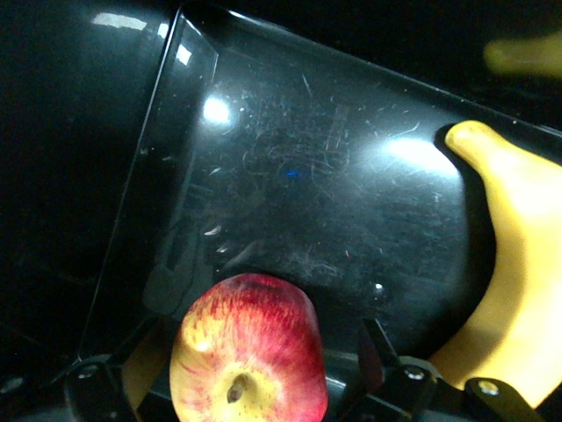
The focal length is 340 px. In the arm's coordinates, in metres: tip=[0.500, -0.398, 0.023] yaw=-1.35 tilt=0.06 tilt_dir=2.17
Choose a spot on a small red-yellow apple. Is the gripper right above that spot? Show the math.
Small red-yellow apple: pixel (248, 349)
Spot straight below the gripper: (262, 343)
Offset right in the picture ≈ 0.000 m
Offset up in the picture ≈ 0.016 m
Picture right, in the arm's axes = (cos(yaw), sin(yaw)) = (cos(-1.35), sin(-1.35)) = (0.219, -0.976)
Picture up, in the arm's axes = (-sin(yaw), cos(yaw)) = (0.976, 0.219)
Move = offset right · picture right + offset up · picture up = 0.000 · (0.219, -0.976) + 0.016 · (0.976, 0.219) = (0.016, 0.004) m
Goal = tip + move = (0.500, -0.398) + (0.016, 0.004) = (0.516, -0.394) m
Distance to move = √(0.016² + 0.004²) = 0.016 m
Lined up (within 0.02 m)? 0.016 < 0.02, so yes
